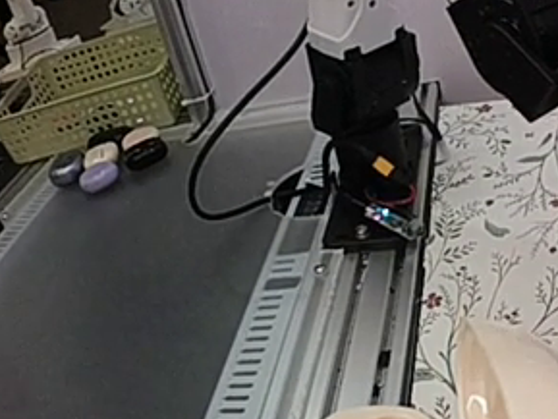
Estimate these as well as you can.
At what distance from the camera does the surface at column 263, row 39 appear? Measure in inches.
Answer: 30.6 inches from the camera.
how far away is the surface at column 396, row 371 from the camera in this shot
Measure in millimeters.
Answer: Looks like 408 millimeters.
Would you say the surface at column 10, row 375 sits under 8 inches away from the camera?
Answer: no
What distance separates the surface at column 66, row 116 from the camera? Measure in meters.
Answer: Close to 0.878 meters.
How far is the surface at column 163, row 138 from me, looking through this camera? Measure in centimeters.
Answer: About 83.7 centimeters from the camera.
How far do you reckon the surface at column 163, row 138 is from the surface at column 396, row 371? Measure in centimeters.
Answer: Best guess: 52.2 centimeters.
